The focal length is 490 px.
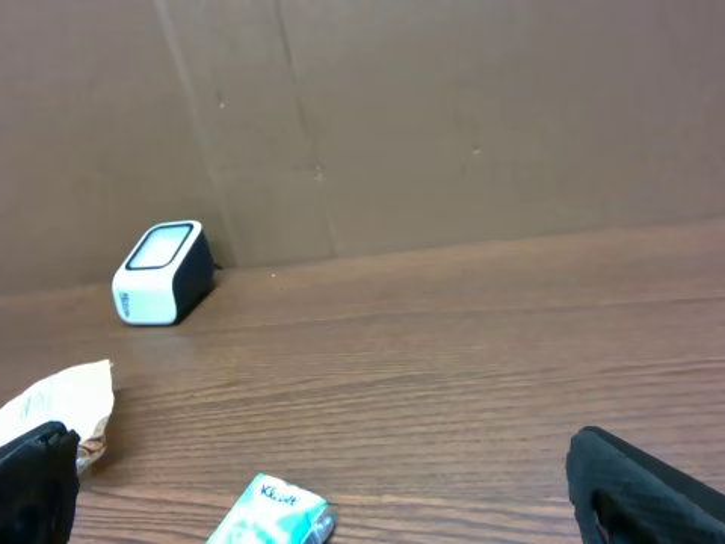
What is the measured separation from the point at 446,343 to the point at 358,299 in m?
0.133

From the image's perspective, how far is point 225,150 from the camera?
0.623 m

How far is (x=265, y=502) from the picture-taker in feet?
0.933

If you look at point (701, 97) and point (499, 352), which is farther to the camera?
point (701, 97)

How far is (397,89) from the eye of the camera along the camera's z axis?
55.7cm

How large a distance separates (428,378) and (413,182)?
278 mm

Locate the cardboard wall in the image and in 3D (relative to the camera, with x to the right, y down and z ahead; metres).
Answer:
[461,123], at (0.112, -0.169, 0.563)

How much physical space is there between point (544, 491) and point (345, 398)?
0.535 feet

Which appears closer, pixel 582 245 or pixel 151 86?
pixel 582 245

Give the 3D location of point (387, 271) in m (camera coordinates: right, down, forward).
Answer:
(0.029, -0.001, 0.599)

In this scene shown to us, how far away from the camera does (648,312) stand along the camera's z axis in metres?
0.433

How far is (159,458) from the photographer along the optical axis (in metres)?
0.372

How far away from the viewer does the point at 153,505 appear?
0.331m

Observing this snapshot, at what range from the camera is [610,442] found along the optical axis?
8.6cm

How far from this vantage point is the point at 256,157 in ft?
2.041

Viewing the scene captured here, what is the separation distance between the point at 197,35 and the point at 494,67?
343 mm

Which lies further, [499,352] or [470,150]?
[470,150]

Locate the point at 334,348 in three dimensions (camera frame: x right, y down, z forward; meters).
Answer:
(-0.027, 0.073, 0.468)
